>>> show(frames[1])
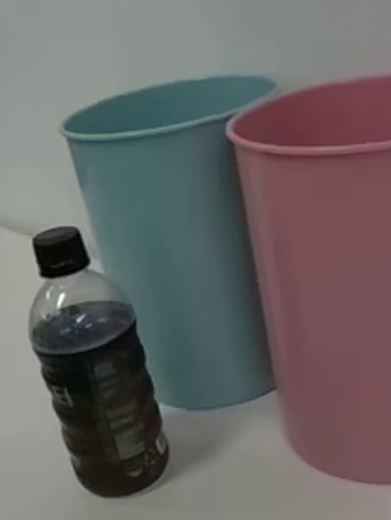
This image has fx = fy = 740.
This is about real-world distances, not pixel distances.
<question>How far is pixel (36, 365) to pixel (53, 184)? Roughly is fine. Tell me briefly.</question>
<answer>About 0.32 m.</answer>
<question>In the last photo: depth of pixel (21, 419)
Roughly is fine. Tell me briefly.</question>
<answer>0.60 m from the camera.</answer>
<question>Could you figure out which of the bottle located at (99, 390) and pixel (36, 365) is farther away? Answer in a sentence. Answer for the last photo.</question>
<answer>Pixel (36, 365) is further away.</answer>
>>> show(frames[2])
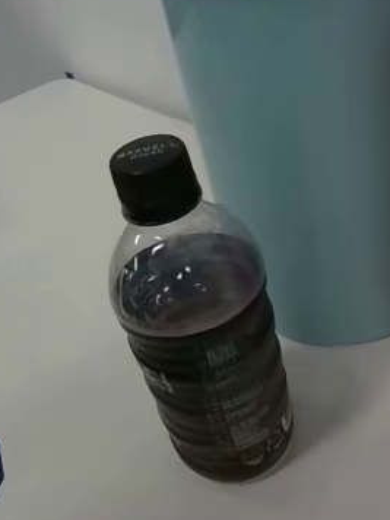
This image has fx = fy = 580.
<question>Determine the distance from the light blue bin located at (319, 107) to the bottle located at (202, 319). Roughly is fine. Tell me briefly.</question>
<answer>Roughly 0.11 m.</answer>
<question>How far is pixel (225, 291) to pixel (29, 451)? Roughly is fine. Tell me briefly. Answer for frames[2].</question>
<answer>Somewhere around 0.20 m.</answer>
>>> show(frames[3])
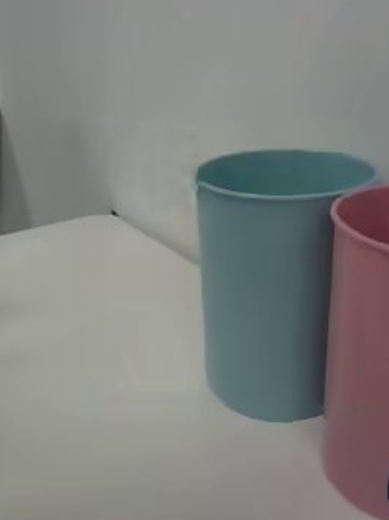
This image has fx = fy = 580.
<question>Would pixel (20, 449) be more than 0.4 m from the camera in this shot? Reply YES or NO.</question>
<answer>YES.</answer>
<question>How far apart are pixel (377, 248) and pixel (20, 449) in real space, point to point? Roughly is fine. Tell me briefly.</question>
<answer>About 0.36 m, straight-line.</answer>
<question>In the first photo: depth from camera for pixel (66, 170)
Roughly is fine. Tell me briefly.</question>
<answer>0.90 m or so.</answer>
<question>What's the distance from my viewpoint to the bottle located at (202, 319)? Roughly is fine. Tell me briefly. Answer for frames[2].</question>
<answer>0.23 m from the camera.</answer>
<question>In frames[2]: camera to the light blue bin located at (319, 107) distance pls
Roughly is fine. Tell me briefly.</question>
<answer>0.26 m from the camera.</answer>
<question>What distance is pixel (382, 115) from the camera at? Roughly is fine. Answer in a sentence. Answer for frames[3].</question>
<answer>It's about 0.55 m away.</answer>
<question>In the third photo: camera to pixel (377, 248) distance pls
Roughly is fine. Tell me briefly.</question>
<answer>0.36 m.</answer>
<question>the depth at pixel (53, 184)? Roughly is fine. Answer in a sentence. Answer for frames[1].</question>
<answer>I'd estimate 0.93 m.</answer>
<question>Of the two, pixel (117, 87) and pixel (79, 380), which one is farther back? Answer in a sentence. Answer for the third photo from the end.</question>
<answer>That's pixel (117, 87).</answer>
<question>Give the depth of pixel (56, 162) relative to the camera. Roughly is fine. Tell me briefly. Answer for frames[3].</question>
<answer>Roughly 1.37 m.</answer>
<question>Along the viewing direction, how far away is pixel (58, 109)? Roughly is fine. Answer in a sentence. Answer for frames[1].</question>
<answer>That's 0.86 m.</answer>
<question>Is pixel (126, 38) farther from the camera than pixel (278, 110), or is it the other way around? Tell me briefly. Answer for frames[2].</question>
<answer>pixel (126, 38)</answer>
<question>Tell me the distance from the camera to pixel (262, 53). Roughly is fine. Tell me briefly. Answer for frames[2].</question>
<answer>Estimated at 0.25 m.</answer>
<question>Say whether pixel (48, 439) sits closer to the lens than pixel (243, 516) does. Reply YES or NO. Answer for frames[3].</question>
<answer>NO.</answer>
